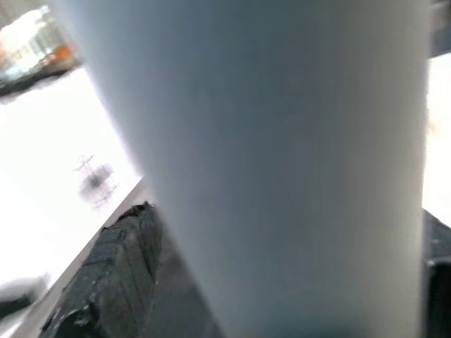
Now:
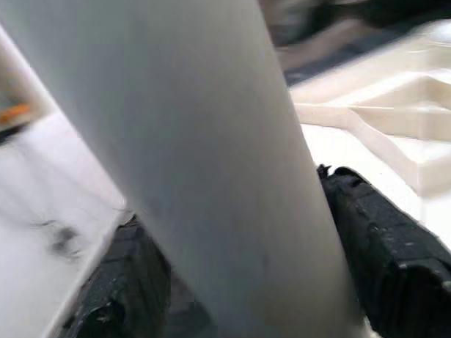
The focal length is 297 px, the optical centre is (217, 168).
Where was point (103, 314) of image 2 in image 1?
on the gripper
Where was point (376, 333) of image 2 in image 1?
out of view
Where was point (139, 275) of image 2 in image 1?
on the gripper
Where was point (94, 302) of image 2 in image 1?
on the gripper
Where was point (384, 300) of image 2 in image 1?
on the gripper
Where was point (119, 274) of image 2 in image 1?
on the gripper
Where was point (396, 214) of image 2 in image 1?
on the gripper
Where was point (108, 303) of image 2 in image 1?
on the gripper
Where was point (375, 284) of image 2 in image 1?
on the gripper
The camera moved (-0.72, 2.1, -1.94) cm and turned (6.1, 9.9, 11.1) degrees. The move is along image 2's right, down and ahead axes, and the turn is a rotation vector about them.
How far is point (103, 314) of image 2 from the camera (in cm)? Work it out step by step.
Match in image 1: it moves with the camera, so can't triangulate
Depth by eye ≈ 5.7 cm
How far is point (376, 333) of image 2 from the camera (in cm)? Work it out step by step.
Match in image 1: out of view, so can't triangulate
Depth by eye ≈ 6.8 cm
